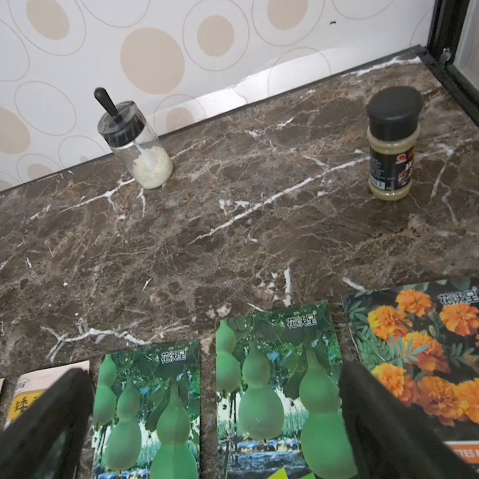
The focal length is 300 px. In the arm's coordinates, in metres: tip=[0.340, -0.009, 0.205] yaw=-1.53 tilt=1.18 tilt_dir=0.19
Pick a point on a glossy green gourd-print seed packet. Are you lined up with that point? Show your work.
Glossy green gourd-print seed packet: pixel (146, 417)
Going straight down, the gripper lands at: (299, 436)
Error right in the picture ≈ -0.137 m
Error up in the picture ≈ 0.017 m
Picture right, in the arm's axes = (cos(yaw), sin(yaw)) = (cos(-1.53), sin(-1.53)) = (0.041, -0.999)
Picture up, in the arm's axes = (-sin(yaw), cos(yaw)) = (0.999, 0.041)
Move = error right × picture right + error up × picture up = -0.137 × (0.041, -0.999) + 0.017 × (0.999, 0.041) = (0.011, 0.138) m
Goal = tip + move = (0.340, -0.009) + (0.011, 0.138) = (0.351, 0.129) m
Length of the move = √(0.011² + 0.138²) = 0.138 m
Lined up (within 0.02 m)? 0.138 ≥ 0.02, so no
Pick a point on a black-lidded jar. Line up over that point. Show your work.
Black-lidded jar: pixel (394, 107)
Going straight down, the gripper lands at: (299, 436)
Error right in the picture ≈ 0.125 m
Error up in the picture ≈ 0.197 m
Picture right, in the arm's axes = (cos(yaw), sin(yaw)) = (cos(-1.53), sin(-1.53)) = (0.041, -0.999)
Picture up, in the arm's axes = (-sin(yaw), cos(yaw)) = (0.999, 0.041)
Move = error right × picture right + error up × picture up = 0.125 × (0.041, -0.999) + 0.197 × (0.999, 0.041) = (0.202, -0.117) m
Goal = tip + move = (0.340, -0.009) + (0.202, -0.117) = (0.542, -0.126) m
Length of the move = √(0.202² + (-0.117)²) = 0.233 m
Lined up to begin with (within 0.02 m)? 0.233 ≥ 0.02, so no
